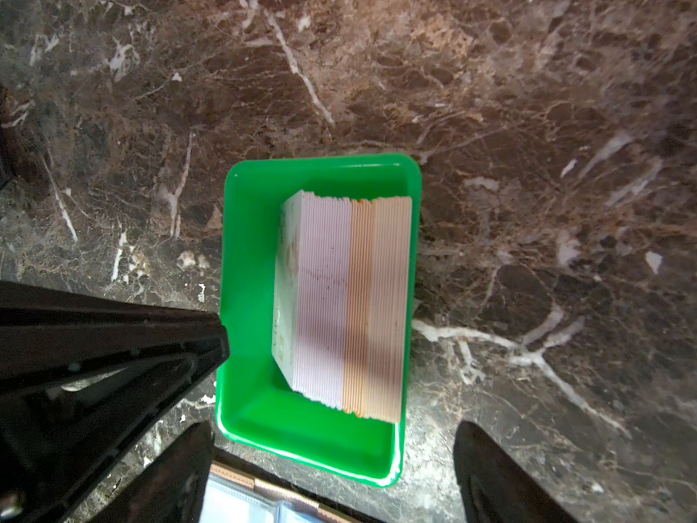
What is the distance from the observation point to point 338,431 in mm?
149

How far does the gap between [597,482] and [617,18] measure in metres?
0.190

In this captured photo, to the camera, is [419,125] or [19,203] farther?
[19,203]

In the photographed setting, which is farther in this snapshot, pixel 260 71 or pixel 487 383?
pixel 260 71

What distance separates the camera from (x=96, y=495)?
230 mm

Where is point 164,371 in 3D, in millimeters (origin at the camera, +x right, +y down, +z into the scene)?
(-70, 39, 105)

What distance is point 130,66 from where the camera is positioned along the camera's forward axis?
0.220m

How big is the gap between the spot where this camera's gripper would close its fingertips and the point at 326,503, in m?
0.115

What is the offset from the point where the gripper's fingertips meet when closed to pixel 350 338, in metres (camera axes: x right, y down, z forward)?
(0.007, -0.023, 0.032)

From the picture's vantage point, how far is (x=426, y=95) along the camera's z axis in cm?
15.8

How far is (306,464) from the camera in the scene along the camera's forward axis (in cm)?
13.2

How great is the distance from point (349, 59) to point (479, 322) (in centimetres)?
15.2

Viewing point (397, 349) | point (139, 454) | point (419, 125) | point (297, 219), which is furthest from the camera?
point (139, 454)

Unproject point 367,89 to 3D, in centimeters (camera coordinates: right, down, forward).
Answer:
(1.0, -8.9, 16.7)

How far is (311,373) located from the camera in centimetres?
12.9

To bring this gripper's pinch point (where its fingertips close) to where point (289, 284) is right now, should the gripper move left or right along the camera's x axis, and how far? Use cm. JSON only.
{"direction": "left", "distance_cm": 2.2}

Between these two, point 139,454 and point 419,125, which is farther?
point 139,454

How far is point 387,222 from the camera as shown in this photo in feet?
0.390

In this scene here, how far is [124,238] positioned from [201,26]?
0.156m

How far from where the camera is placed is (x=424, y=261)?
0.158 metres

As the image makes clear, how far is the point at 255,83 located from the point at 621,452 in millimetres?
264

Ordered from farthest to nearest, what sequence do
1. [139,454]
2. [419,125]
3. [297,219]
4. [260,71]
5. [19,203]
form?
1. [19,203]
2. [139,454]
3. [260,71]
4. [419,125]
5. [297,219]

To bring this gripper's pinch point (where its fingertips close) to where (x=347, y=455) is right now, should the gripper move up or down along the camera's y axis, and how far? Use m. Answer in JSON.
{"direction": "down", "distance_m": 0.031}

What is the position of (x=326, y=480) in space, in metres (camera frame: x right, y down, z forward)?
(-0.014, 0.124, 0.172)

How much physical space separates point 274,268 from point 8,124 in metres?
0.327

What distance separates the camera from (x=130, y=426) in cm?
9.3
